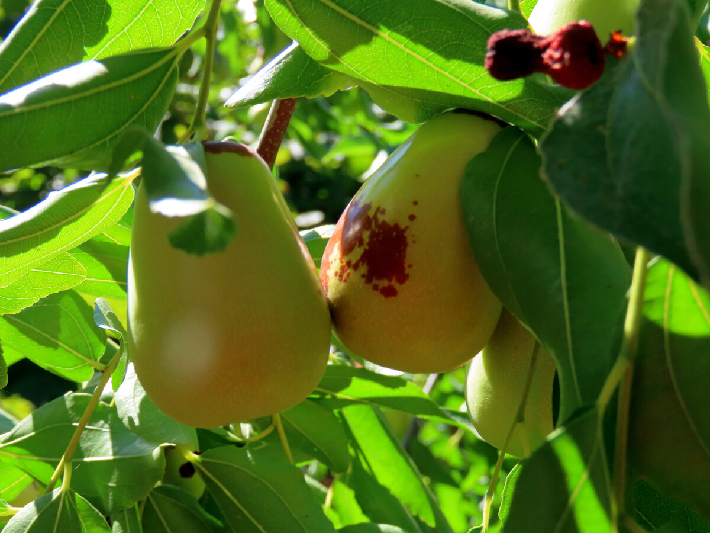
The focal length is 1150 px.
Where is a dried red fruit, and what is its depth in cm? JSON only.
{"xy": [553, 54], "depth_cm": 14.8}
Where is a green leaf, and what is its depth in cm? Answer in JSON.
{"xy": [546, 264], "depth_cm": 16.0}
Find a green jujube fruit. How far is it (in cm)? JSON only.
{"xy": [226, 305], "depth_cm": 16.5}
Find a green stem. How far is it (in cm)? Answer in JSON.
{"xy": [628, 329], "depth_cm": 14.6}
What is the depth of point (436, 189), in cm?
17.6
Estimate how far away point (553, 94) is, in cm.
16.6
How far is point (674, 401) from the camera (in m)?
0.152
